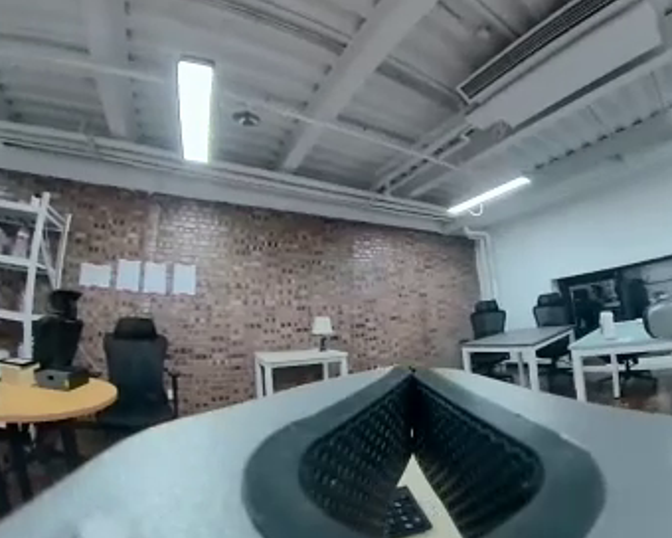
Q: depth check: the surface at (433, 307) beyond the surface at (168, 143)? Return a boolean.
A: true
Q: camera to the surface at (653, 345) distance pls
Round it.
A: About 4 ft from the camera.
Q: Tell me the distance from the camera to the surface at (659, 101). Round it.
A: 5 ft, roughly.
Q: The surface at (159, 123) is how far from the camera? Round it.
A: Maybe 9 ft.
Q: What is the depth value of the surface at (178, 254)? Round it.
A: Close to 10 ft.
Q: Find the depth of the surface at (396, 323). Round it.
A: About 13 ft.
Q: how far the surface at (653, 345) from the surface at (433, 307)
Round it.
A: My estimate is 10 ft.
